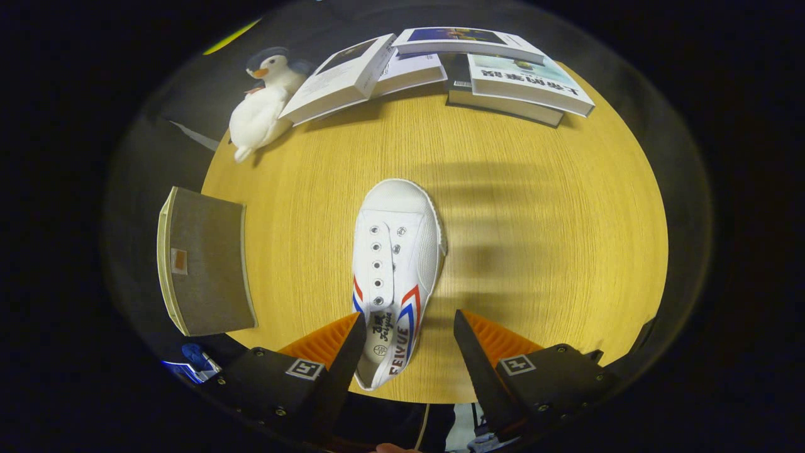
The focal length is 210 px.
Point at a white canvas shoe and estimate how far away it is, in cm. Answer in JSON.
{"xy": [400, 244], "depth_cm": 17.7}
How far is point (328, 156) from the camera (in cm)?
27.5
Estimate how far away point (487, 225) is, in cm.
21.0
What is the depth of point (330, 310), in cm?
24.3
